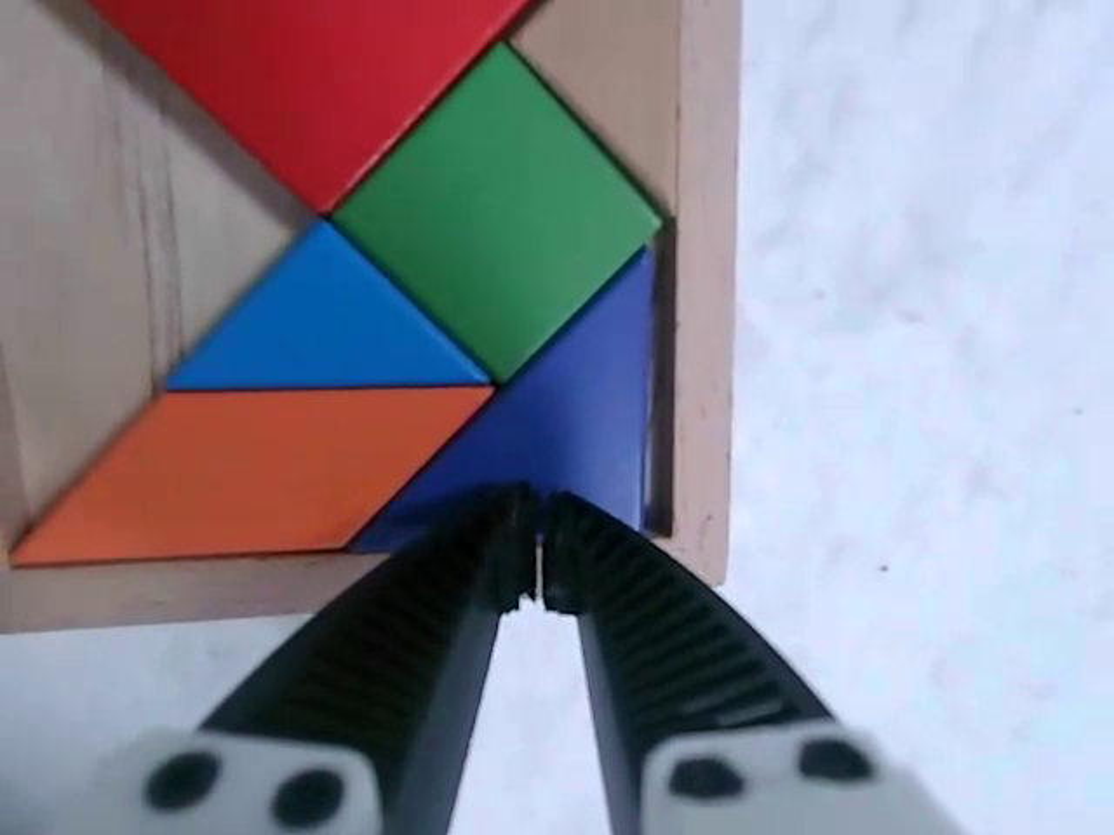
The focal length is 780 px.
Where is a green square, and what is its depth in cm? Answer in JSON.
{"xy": [496, 216], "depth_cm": 11.3}
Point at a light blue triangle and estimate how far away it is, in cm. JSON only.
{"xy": [322, 322], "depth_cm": 11.3}
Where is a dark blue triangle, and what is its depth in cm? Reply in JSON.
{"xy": [563, 427], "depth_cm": 12.2}
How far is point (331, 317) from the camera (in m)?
0.11
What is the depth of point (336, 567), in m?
0.12
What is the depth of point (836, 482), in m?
0.14
